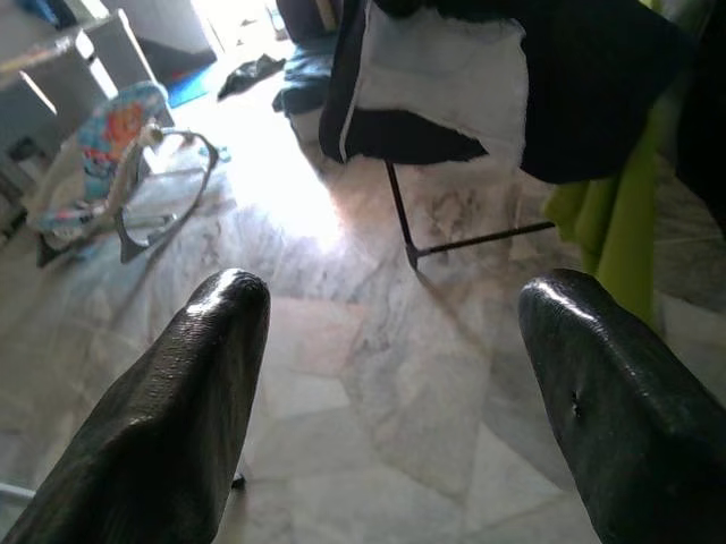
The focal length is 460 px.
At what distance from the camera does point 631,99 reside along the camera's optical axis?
14.67 inches

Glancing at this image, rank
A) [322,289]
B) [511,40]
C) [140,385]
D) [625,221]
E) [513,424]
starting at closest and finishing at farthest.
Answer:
[140,385] → [511,40] → [625,221] → [513,424] → [322,289]

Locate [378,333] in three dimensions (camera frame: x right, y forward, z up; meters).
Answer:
(0.022, 1.008, -0.140)

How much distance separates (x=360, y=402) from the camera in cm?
90.3

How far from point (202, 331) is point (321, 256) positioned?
1176mm

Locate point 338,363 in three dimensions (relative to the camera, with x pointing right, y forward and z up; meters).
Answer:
(-0.063, 0.979, -0.198)

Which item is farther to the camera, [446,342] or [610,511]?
[446,342]

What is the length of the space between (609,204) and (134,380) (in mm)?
576

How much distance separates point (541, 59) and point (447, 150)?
0.368 ft

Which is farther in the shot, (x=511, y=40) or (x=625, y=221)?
(x=625, y=221)

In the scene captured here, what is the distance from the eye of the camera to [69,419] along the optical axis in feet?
3.48

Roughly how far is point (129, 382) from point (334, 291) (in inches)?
42.34

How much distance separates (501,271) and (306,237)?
558 mm

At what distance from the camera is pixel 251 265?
129.2 centimetres

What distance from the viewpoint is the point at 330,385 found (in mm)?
945

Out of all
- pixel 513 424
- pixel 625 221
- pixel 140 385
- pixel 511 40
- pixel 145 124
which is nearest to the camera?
pixel 140 385

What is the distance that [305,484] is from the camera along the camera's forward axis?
824 millimetres

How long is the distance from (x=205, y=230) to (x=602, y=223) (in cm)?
122.2

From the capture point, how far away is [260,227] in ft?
4.63

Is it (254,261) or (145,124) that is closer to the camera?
(254,261)

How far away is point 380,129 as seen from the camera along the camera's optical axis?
1.496 ft

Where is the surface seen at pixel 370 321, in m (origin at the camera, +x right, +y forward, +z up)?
(0.004, 1.037, -0.116)

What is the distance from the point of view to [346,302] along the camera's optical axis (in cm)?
109.9
